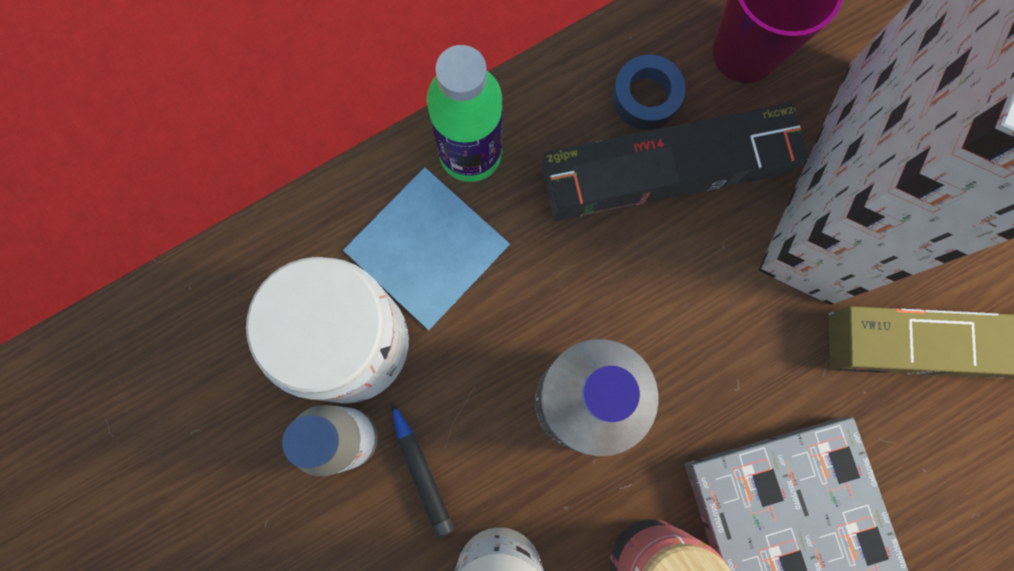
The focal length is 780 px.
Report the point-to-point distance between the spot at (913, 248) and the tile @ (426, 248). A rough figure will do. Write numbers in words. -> Thirty-two centimetres.
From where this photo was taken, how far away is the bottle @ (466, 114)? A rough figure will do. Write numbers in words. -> Forty-nine centimetres.
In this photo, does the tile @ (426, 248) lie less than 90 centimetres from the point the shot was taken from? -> Yes.
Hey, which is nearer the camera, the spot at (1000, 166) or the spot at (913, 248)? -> The spot at (1000, 166).
